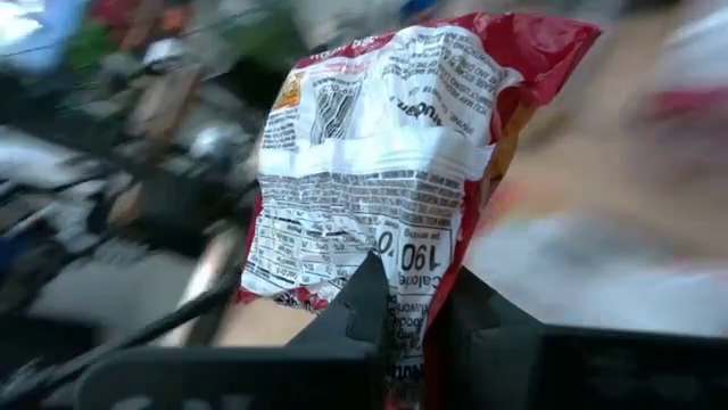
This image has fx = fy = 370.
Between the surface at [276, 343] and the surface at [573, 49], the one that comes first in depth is the surface at [573, 49].
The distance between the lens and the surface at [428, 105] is 8.2cm.
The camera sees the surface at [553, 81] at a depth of 8.2cm.
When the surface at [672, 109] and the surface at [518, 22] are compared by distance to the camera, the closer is the surface at [518, 22].
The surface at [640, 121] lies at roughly 27.0cm from the camera.
